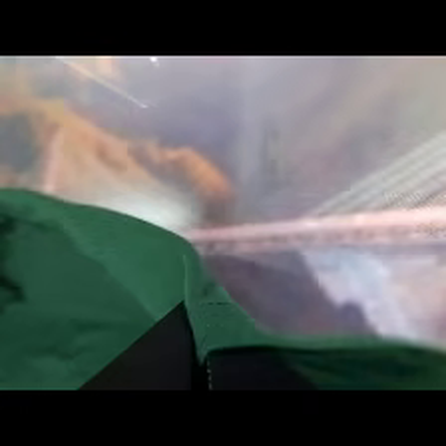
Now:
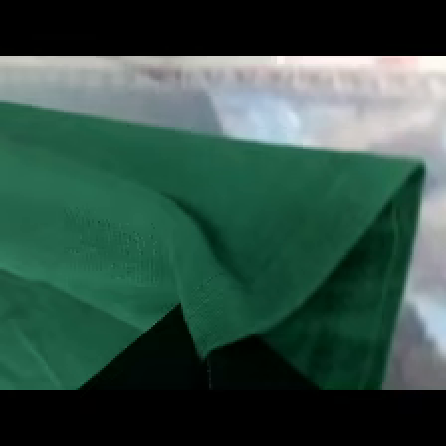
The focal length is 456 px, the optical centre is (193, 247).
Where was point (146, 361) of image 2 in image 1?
on the gripper
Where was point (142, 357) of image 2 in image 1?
on the gripper
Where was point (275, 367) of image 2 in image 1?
on the gripper
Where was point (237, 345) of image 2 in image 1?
on the gripper
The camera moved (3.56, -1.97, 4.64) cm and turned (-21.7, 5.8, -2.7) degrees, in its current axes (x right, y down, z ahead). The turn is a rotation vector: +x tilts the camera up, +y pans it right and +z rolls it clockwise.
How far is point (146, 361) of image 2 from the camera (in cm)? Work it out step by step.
Match in image 1: it moves with the camera, so can't triangulate
Depth by eye ≈ 13.3 cm
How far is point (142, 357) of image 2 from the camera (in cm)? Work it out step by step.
Match in image 1: it moves with the camera, so can't triangulate
Depth by eye ≈ 13.6 cm
